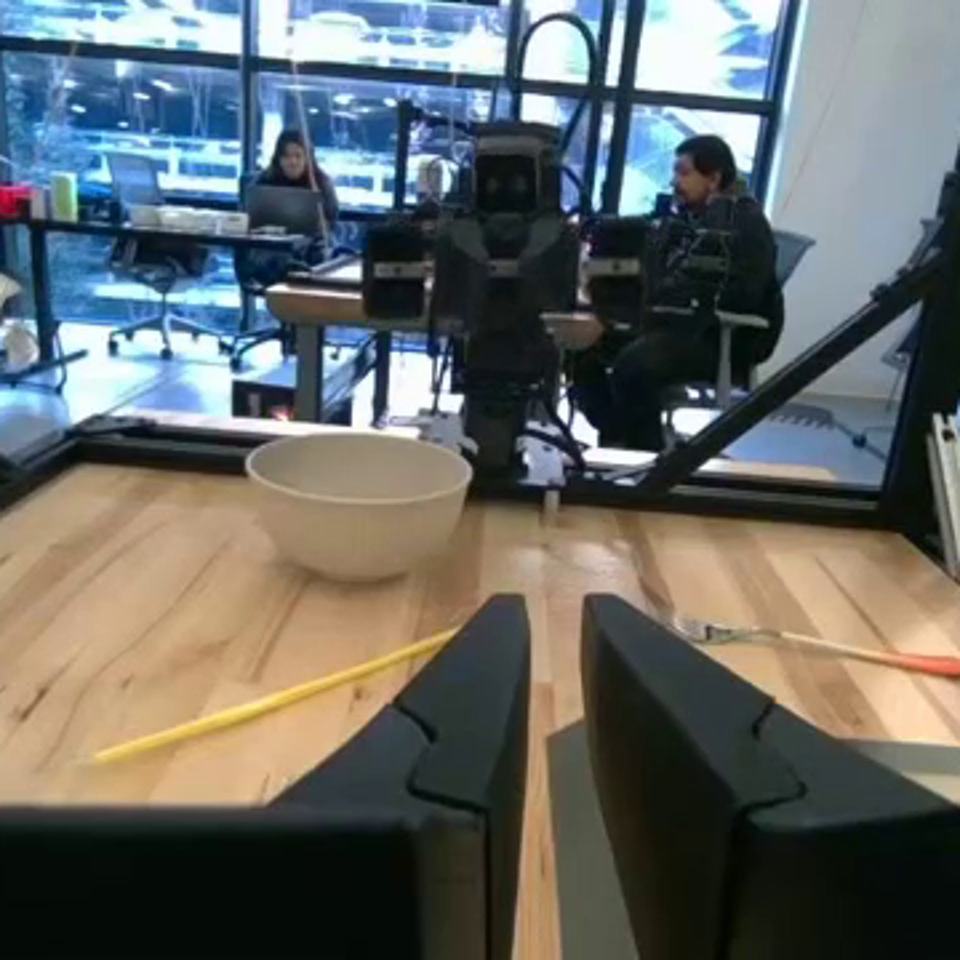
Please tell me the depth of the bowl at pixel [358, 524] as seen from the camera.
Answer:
0.542 m
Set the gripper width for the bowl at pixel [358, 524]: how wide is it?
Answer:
0.130 m
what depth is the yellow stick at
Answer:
0.438 m
